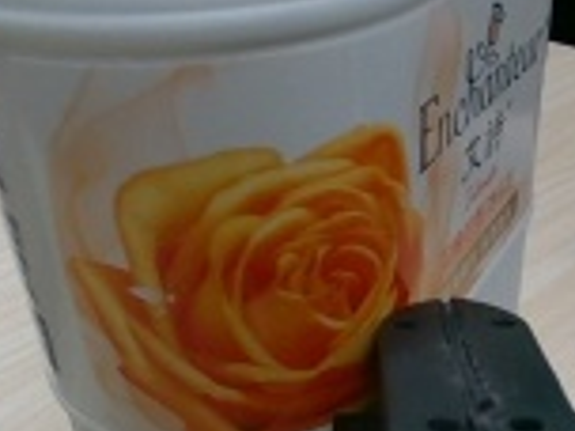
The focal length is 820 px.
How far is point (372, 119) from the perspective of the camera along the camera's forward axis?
8.9cm

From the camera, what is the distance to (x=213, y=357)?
0.093 m

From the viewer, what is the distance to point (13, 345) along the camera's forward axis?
32.4 centimetres

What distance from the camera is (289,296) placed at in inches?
3.61

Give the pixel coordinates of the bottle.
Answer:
(243, 179)

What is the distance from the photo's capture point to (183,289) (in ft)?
0.295

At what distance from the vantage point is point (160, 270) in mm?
89
